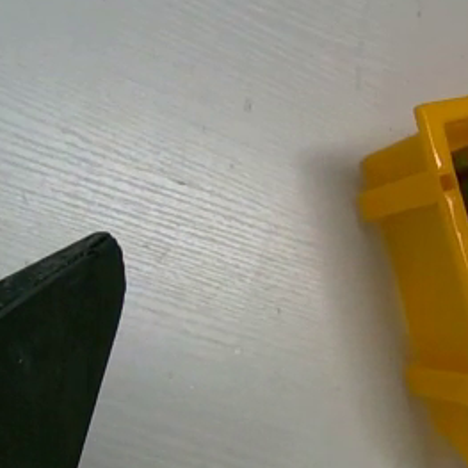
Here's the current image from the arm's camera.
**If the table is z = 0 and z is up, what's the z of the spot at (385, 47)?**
0.0 cm

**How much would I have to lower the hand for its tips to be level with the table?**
18.1 cm

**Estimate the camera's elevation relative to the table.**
31.9 cm

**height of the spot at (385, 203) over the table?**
3.0 cm

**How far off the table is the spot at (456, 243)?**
7.5 cm

